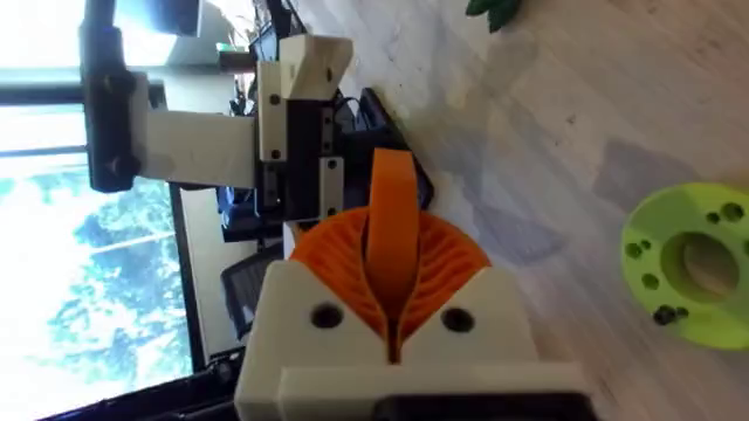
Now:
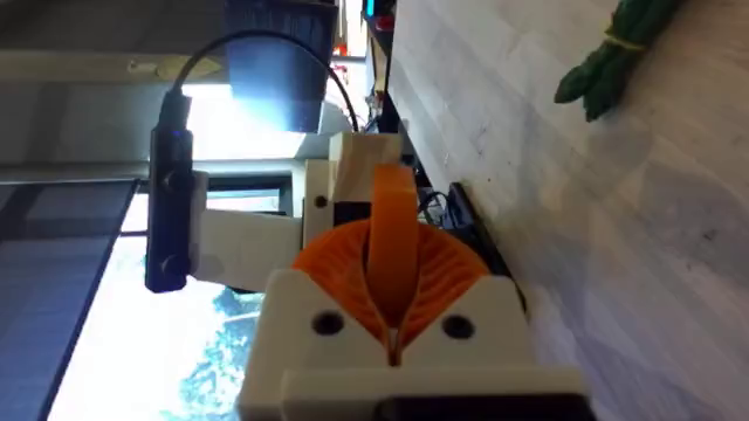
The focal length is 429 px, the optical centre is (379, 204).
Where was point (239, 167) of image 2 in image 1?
hidden
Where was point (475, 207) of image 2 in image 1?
[387, 110]
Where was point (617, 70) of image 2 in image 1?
out of view
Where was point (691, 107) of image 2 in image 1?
[566, 23]
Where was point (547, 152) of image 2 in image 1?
[454, 59]
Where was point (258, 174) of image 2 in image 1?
hidden
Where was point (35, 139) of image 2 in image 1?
out of view
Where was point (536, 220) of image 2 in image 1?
[443, 118]
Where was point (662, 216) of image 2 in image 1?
[542, 108]
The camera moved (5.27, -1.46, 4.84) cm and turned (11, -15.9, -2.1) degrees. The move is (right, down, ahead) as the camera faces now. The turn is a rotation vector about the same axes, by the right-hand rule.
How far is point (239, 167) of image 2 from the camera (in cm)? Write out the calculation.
Match in image 1: hidden, so can't triangulate
Depth ≈ 326.1 cm
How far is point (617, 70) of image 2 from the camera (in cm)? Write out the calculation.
Match in image 1: out of view, so can't triangulate
Depth ≈ 24.9 cm
